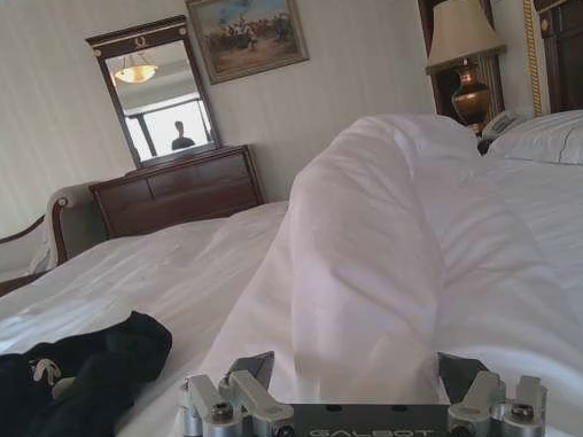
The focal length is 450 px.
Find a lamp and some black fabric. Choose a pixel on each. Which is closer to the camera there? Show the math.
Lamp: pixel (134, 72), depth ≈ 332.2 cm
Black fabric: pixel (30, 436), depth ≈ 44.6 cm
Depths: 44.6 < 332.2
Closer: black fabric
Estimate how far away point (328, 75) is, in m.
3.508
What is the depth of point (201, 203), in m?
3.202
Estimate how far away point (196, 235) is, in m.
1.473
